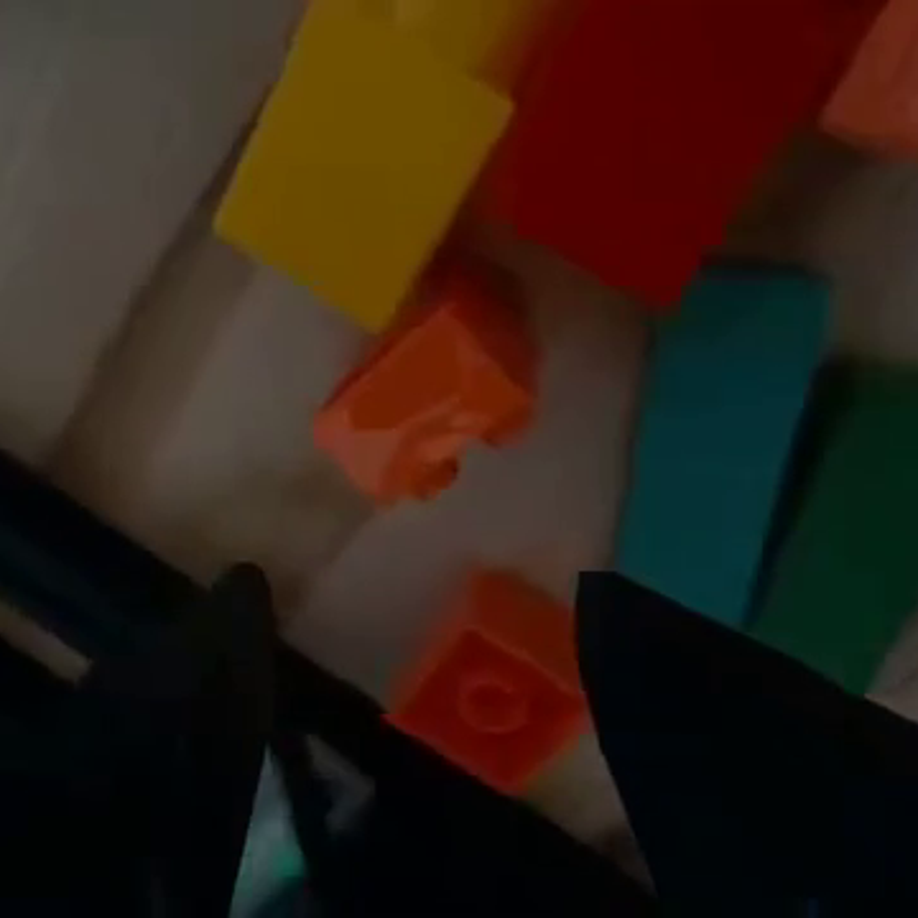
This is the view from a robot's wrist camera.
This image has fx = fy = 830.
Operator: A bar sliding in from the left side of the image would reach which one last, the yellow block @ (381, 123) or the blue block @ (738, 353)?
Robot: the blue block
Operator: Looking through the camera, which side of the red block @ (669, 93) does the yellow block @ (381, 123) sit on, left or right?
Robot: left
Operator: Suppose the robot picks up the blue block @ (738, 353), then the orange block @ (493, 702). Which way does its hand move between the picks, right or left?
Robot: left
